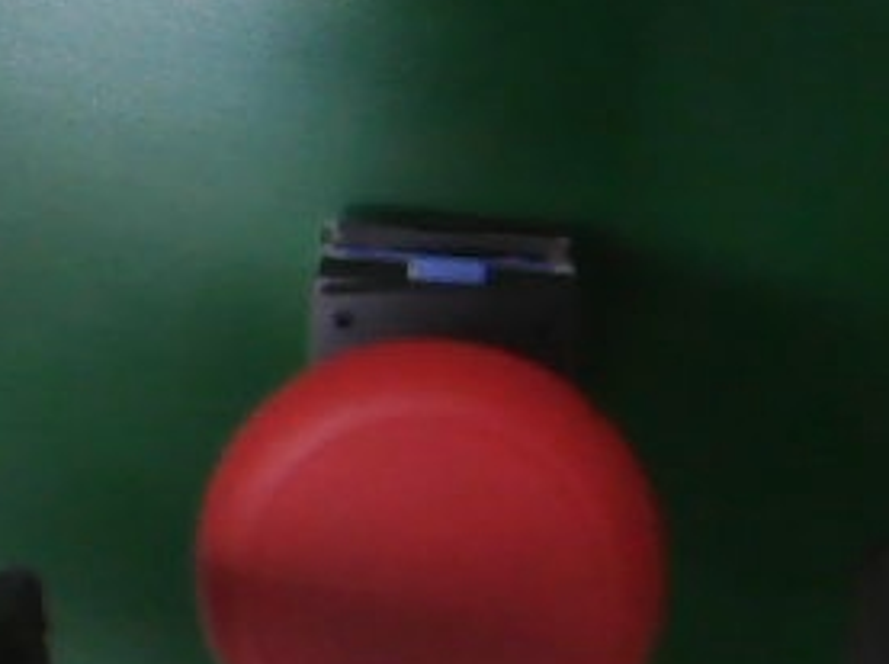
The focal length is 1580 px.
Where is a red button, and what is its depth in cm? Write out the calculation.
Position in the image: (428, 553)
Opposite edges: (200, 567), (662, 567)
Span in the image = 662 − 200 = 462 px
Actual span ≈ 4.0 cm
Depth = focal length × actual span / span in the image = 1580 × 4.0 / 462 = 13.7 cm
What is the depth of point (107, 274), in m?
0.20
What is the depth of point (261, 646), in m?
0.14
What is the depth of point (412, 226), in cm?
19.4
